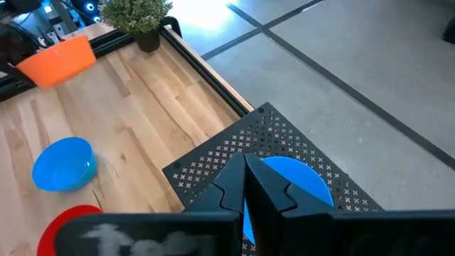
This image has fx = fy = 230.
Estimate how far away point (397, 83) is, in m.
1.67
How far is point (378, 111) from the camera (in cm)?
155.2
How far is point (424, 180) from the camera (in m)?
1.29
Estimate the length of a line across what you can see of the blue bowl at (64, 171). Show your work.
Physical size ≈ 12.2 cm
Edge pixels: (34, 164), (96, 164)
Size in the image = 96 - 34 = 62 px
